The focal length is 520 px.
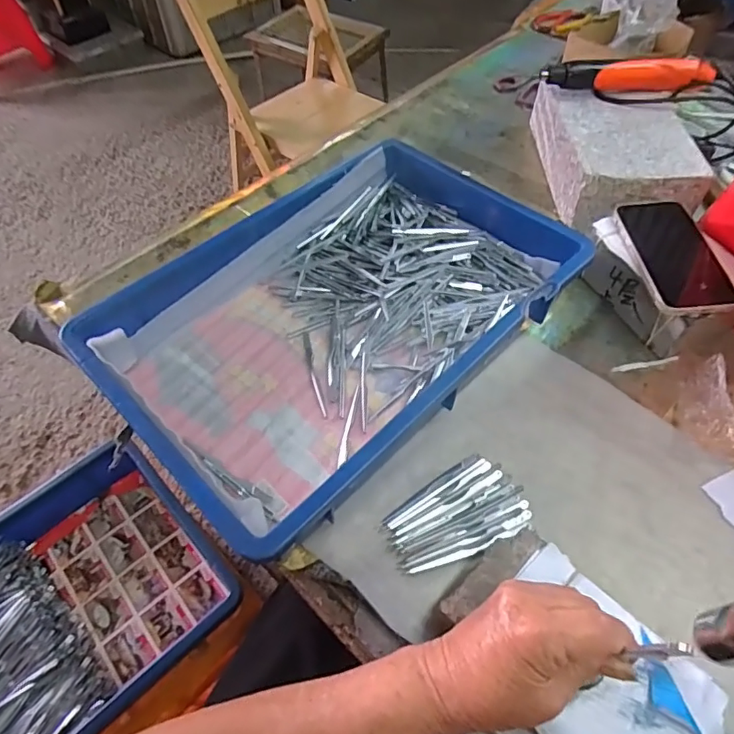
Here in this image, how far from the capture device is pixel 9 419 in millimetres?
1045

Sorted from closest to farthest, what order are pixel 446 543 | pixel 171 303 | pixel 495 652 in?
pixel 495 652 → pixel 446 543 → pixel 171 303

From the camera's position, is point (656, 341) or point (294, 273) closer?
point (656, 341)

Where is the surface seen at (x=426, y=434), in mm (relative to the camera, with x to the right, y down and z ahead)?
(53, 60, 464)

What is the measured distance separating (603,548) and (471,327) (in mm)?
226

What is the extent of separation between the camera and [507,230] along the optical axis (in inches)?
22.62

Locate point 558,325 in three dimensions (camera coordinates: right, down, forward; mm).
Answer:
(199, -43, 539)

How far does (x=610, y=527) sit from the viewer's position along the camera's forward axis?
41.6 cm

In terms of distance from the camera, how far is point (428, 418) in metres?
0.471

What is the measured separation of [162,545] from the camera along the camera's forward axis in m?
0.677

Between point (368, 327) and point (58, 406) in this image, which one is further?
point (58, 406)

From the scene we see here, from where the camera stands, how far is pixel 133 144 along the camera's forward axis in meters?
1.491

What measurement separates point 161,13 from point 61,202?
70.8cm

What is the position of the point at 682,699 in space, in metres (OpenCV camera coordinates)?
(0.187, 0.198, 0.309)

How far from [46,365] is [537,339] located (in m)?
1.030

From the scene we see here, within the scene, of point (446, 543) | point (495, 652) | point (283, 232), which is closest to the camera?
point (495, 652)

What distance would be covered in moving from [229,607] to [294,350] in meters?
0.296

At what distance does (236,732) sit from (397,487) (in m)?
0.217

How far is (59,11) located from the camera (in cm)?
154.1

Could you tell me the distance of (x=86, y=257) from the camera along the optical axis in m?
1.281

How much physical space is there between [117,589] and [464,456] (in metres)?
0.477

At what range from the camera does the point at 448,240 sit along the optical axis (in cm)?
56.8

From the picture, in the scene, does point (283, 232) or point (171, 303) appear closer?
point (171, 303)
